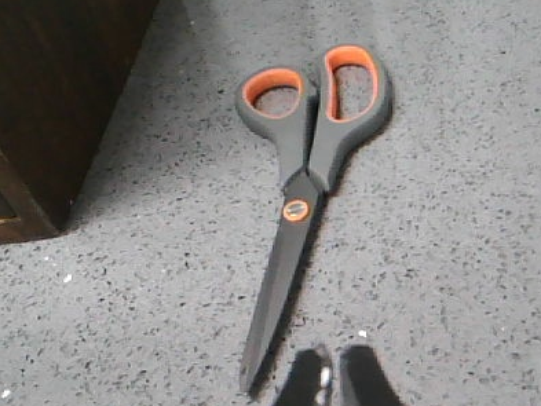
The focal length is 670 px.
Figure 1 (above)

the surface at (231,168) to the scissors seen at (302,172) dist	4 centimeters
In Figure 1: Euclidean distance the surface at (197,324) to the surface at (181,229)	5 centimeters
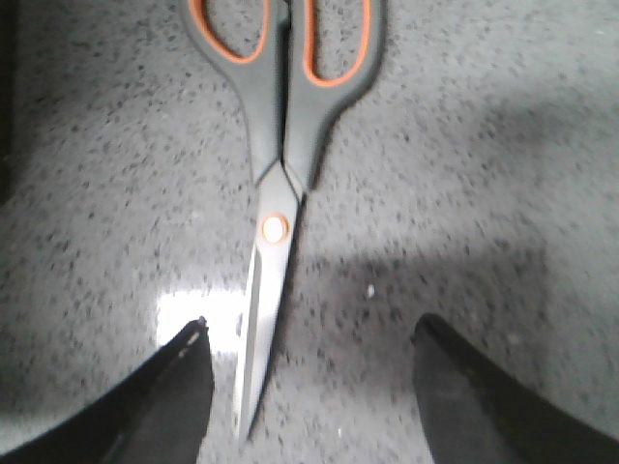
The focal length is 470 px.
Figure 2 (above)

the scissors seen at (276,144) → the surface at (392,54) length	6 centimeters
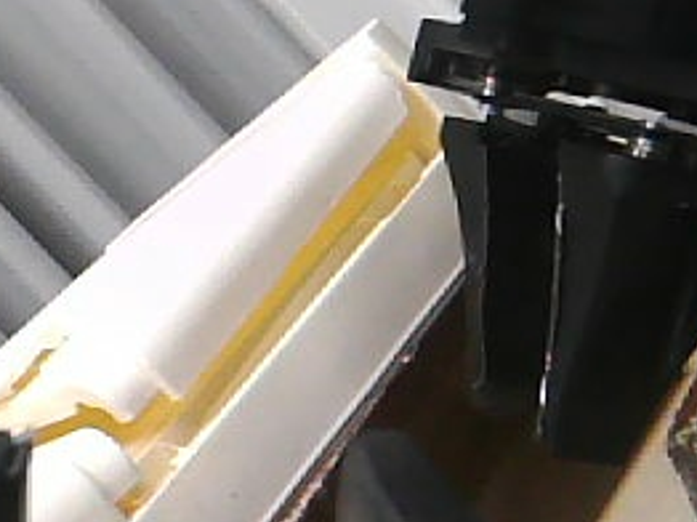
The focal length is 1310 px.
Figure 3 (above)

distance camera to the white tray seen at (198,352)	35 centimeters
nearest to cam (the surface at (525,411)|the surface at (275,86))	The surface at (525,411)
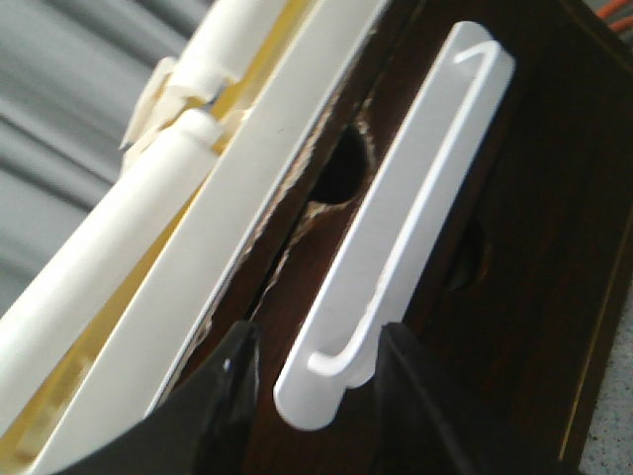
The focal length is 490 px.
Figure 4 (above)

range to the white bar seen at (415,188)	21 centimeters
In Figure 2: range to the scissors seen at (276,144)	18 centimeters
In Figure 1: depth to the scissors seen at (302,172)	30 centimeters
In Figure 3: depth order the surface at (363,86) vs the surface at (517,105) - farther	The surface at (363,86)
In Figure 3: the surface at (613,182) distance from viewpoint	27 centimeters
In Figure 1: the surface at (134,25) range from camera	42 centimeters
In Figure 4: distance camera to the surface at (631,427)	24 centimeters
